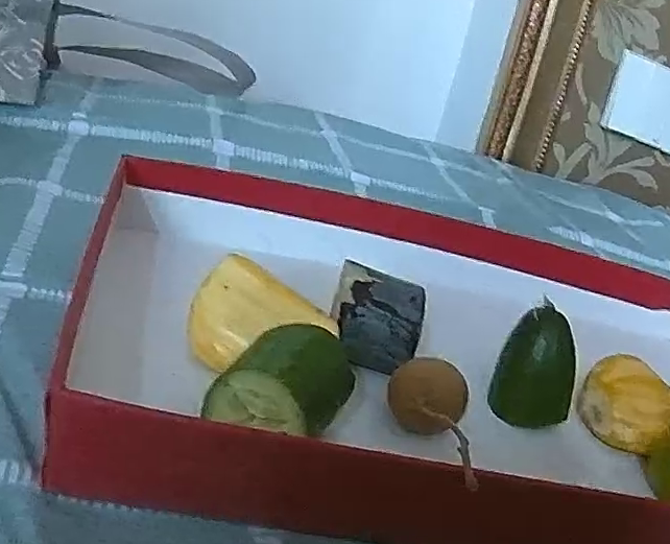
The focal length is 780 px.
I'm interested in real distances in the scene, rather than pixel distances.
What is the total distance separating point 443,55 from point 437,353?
588mm

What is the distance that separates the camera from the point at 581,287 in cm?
40.4

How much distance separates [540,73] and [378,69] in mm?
174

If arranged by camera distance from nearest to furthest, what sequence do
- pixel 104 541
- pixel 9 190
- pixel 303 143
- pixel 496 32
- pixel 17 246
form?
1. pixel 104 541
2. pixel 17 246
3. pixel 9 190
4. pixel 303 143
5. pixel 496 32

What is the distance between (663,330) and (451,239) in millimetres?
140

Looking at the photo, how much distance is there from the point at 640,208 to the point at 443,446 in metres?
0.568

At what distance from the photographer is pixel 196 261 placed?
1.094ft

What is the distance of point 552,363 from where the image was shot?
0.285 metres

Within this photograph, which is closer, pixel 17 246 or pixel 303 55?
pixel 17 246

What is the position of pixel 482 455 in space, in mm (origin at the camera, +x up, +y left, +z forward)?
(-62, -53, 265)

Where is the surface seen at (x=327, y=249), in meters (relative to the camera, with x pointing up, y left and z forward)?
(0.011, 0.004, 0.369)

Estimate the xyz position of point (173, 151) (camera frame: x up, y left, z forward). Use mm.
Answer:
(74, 95, 465)

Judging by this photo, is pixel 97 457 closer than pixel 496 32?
Yes

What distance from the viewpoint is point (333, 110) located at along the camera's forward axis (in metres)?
0.838

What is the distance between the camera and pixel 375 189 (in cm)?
50.4

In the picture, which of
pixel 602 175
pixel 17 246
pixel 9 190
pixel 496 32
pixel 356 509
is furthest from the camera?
pixel 602 175

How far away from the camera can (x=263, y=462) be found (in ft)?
0.622

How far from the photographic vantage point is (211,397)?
0.699 feet

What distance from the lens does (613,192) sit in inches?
30.08

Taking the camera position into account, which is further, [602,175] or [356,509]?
[602,175]

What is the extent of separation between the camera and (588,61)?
77.2 centimetres

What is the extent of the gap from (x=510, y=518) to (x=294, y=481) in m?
0.064

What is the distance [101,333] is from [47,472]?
0.082m
